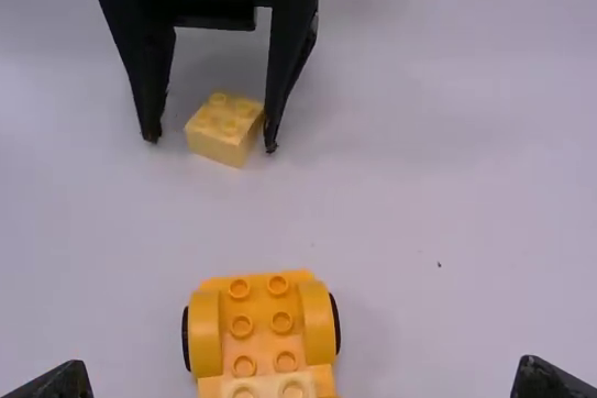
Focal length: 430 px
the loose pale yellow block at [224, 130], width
From the image, the width of the loose pale yellow block at [224, 130] is estimated at 36 millimetres.
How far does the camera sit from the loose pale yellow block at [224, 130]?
The camera's distance to the loose pale yellow block at [224, 130] comes out to 231 millimetres.
